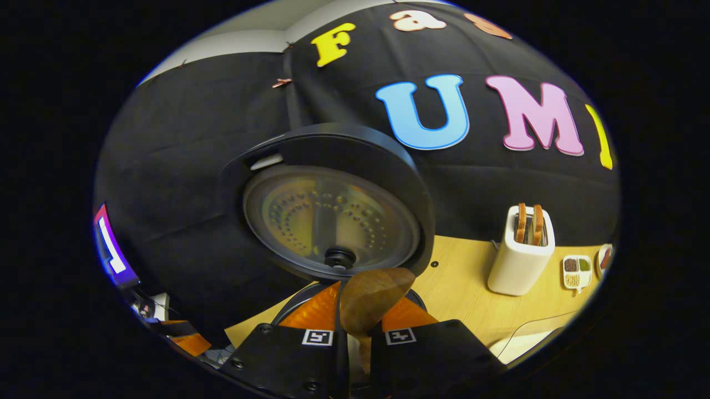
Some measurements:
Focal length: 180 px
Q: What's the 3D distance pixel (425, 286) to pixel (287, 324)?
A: 445 millimetres
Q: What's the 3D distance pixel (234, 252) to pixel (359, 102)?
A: 1044 millimetres
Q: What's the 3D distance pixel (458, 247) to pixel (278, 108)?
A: 1166 millimetres
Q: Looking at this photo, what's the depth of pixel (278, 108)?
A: 814 millimetres
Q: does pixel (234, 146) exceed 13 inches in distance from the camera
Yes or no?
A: yes
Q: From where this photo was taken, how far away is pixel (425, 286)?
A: 411 millimetres
